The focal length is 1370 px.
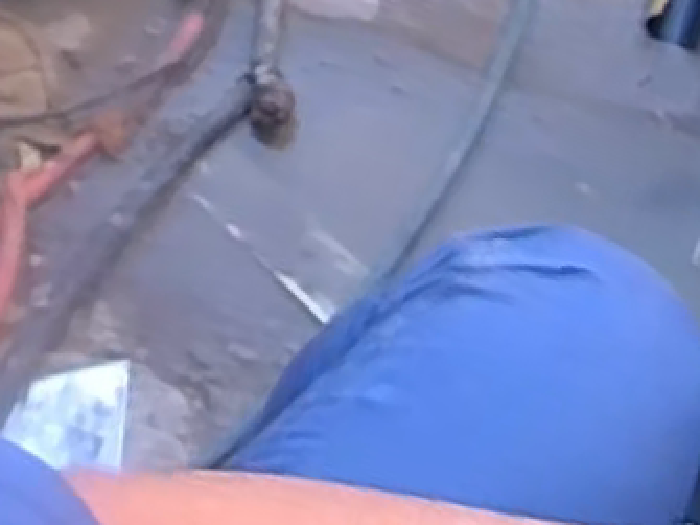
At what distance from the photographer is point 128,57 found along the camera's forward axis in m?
1.144

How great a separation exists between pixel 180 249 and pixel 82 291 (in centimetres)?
8.3

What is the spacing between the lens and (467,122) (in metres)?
1.130

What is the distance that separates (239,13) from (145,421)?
13.70 inches

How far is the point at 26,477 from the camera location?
15.19 inches

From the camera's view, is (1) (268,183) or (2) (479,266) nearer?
(2) (479,266)

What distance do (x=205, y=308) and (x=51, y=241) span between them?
13.3cm

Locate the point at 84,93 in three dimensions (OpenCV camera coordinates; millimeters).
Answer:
(-219, -140, 1132)

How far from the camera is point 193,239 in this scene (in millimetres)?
1115

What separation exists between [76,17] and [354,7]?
0.233 m

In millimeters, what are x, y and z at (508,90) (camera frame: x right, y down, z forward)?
(133, -143, 1135)

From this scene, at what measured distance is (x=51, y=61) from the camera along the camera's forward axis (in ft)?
3.713

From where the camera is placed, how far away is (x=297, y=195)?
1.131 meters

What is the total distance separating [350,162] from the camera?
3.723 feet

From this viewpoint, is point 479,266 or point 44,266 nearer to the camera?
point 479,266

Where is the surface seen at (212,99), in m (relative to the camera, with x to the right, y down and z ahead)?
(-0.115, -0.136, 1.145)

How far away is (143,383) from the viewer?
1077 millimetres

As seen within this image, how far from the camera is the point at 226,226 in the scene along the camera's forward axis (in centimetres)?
111.8

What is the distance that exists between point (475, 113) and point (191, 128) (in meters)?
0.236

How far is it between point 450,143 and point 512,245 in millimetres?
503
